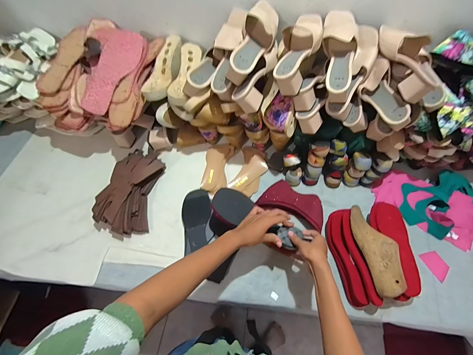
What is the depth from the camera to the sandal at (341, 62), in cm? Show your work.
Edge pixels: (342, 10), (334, 102)
True size across the view ≈ 23.3 cm
Size in pixels = sqrt((342 - 334)^2 + (102 - 10)^2) = 92 px
Focal length ≈ 240 px
Depth = focal length * true size / size in pixels = 240 * 23.3 / 92 = 60.8 cm
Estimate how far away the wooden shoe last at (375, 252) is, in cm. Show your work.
Edge pixels: (356, 205), (395, 298)
True size across the view ≈ 25.7 cm
Size in pixels = sqrt((395 - 356)^2 + (298 - 205)^2) = 101 px
Depth = focal length * true size / size in pixels = 240 * 25.7 / 101 = 61.1 cm
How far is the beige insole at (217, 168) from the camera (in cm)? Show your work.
Edge pixels: (223, 143), (211, 193)
True size across the view ≈ 16.6 cm
Size in pixels = sqrt((223 - 211)^2 + (193 - 143)^2) = 51 px
Depth = focal length * true size / size in pixels = 240 * 16.6 / 51 = 78.1 cm
